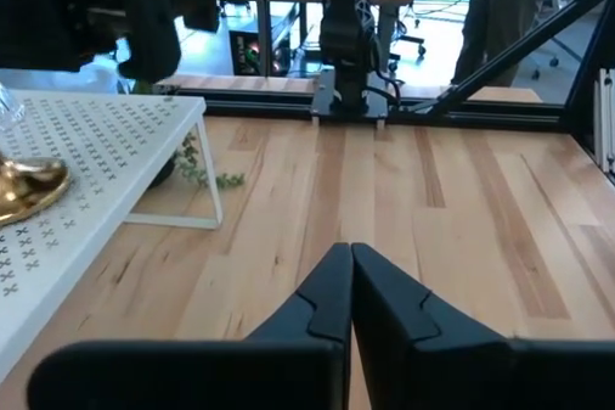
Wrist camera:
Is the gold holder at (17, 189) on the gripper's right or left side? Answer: left
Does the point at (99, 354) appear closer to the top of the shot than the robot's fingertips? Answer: no
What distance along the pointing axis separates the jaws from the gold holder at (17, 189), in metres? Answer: 0.131
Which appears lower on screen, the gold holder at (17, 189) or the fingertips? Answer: the fingertips
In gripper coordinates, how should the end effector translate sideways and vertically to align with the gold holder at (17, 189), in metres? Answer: left 0.196, then down 0.024
